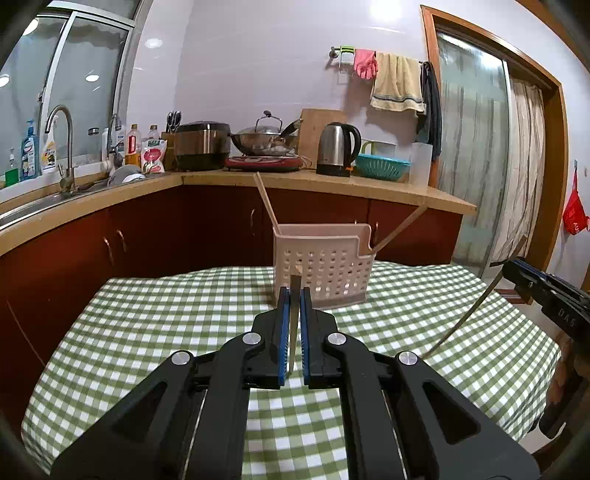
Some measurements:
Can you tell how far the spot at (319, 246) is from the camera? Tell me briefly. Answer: I'd estimate 35.8 cm.
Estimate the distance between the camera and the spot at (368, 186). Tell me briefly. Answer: I'd estimate 68.9 cm.
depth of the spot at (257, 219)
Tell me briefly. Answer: The depth is 82.0 cm.
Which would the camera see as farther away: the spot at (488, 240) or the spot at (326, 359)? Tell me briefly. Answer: The spot at (488, 240) lies farther out.
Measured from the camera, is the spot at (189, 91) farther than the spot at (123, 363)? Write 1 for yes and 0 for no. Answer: 1
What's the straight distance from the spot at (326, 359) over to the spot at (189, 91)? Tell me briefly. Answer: The distance is about 174.6 cm.
